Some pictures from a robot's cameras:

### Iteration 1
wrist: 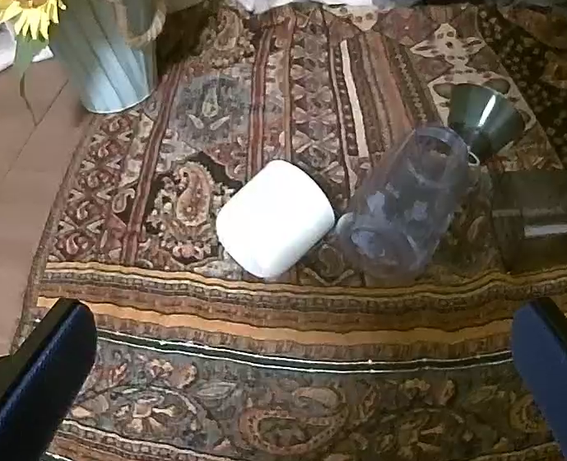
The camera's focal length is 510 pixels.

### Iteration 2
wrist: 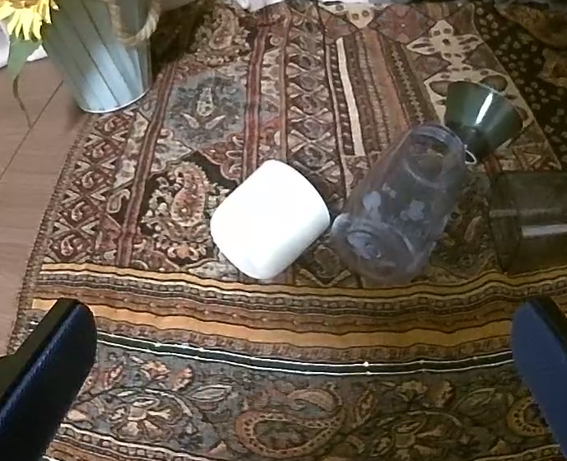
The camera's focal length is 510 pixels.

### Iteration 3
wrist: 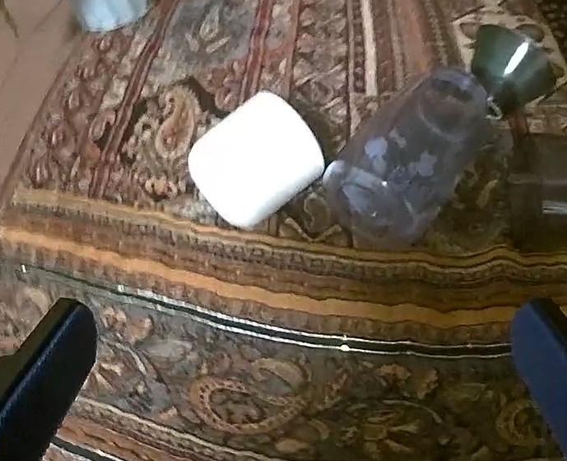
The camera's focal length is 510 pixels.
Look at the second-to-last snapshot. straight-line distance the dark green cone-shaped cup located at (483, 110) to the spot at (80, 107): 17.1 inches
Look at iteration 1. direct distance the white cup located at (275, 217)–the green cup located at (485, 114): 8.1 inches
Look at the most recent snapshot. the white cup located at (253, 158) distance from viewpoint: 11.6 inches
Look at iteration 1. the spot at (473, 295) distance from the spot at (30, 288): 13.8 inches
